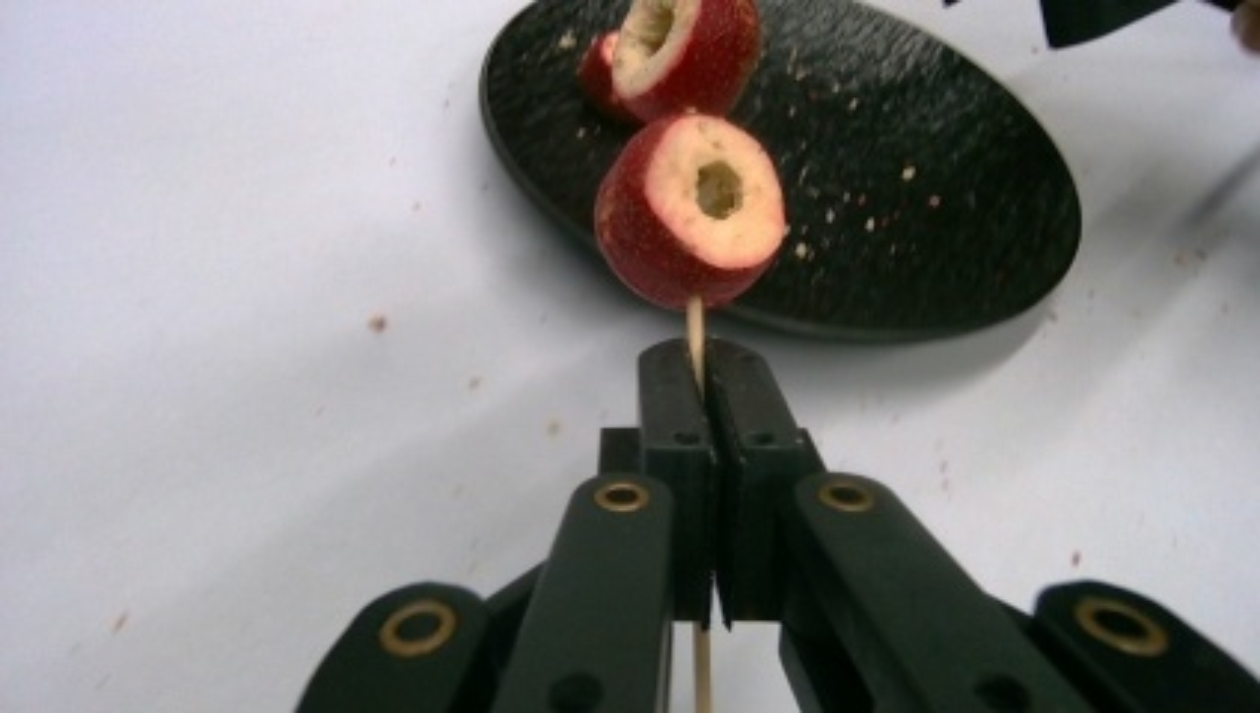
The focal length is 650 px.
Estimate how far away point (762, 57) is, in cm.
26.8
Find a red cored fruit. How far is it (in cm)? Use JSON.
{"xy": [687, 46], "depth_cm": 9.5}
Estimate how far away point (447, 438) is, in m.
0.16
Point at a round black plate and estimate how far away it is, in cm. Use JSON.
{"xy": [934, 206], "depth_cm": 22.2}
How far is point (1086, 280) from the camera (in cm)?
22.9
